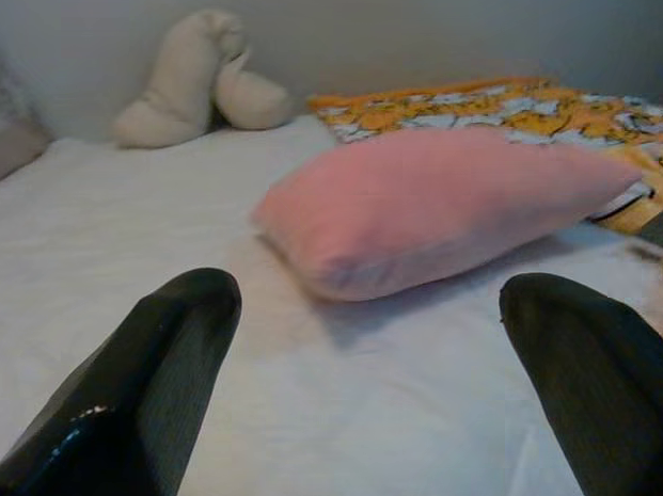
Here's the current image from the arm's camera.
The surface at <264, 456> and the surface at <337, 380> are 84 mm apart.
The z-distance from the camera to the surface at <201, 405> is 85 mm.
The direct distance between the surface at <201, 405> and the surface at <10, 178> works out to 1123 mm.
